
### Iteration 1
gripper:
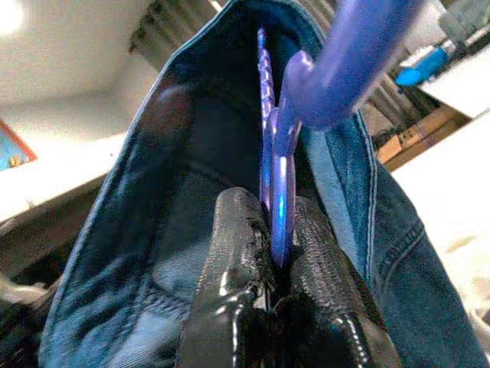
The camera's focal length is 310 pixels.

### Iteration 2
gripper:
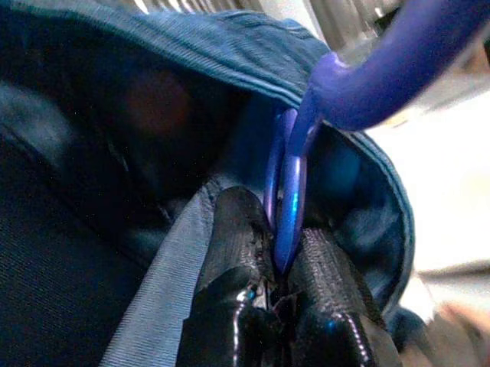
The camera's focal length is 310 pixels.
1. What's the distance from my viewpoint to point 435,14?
~0.046 m
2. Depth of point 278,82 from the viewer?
~0.087 m
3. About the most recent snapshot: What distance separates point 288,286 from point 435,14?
~0.054 m
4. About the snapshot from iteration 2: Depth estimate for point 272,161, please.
~0.081 m
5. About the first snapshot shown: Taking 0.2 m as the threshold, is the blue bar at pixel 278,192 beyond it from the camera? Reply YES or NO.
NO
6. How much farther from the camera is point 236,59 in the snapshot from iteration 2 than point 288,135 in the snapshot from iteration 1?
0.026 m
